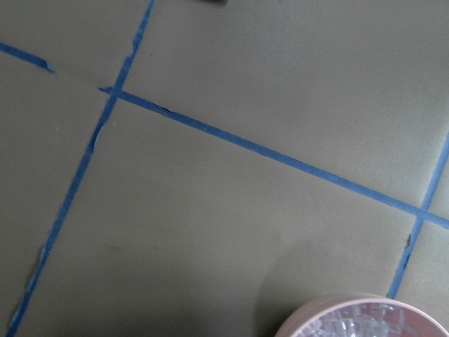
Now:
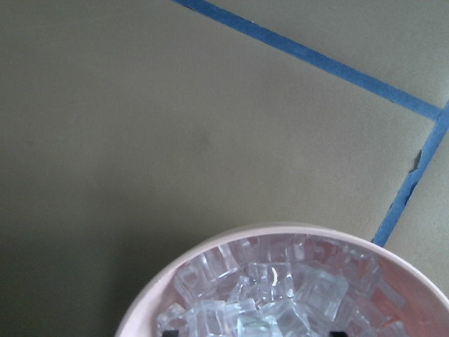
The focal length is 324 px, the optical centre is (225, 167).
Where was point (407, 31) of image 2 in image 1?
[394, 164]
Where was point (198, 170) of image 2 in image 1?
[274, 258]
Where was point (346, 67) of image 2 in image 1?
[361, 186]
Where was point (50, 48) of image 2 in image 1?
[170, 183]
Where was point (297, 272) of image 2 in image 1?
[356, 323]
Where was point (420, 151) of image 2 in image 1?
[410, 235]
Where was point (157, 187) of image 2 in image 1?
[246, 271]
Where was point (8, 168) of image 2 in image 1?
[139, 267]
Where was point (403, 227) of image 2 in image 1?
[405, 283]
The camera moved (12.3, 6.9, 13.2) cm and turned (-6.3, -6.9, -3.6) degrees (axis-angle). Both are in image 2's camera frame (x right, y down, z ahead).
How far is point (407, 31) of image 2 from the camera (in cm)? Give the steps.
In image 1: (394, 164)
Lens distortion: small
Without the rotation = (394, 164) rotated by (6.3, 6.9, 3.6) degrees = (449, 139)
Disparity in y = 139 - 31 = 108 px
Pixels from centre = 139 - 167 = -28 px
Depth = (focal length * move down - pixels from centre * move ahead) / disparity = (324 * 6.9 - (-28) * 13.2) / 108 = (2235.6 - (-369.6)) / 108 = 2605.2 / 108 = 24.1 cm
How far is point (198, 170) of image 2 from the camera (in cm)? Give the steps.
In image 1: (274, 258)
Lens distortion: small
Without the rotation = (274, 258) rotated by (6.3, 6.9, 3.6) degrees = (308, 226)
Disparity in x = 308 - 198 = 110 px
Pixels from centre = 308 - 225 = 83 px
Depth = (focal length * move right - pixels from centre * move ahead) / disparity = (324 * 12.3 - 83 * 13.2) / 110 = (3985.2 - 1095.6) / 110 = 2889.6 / 110 = 26.3 cm
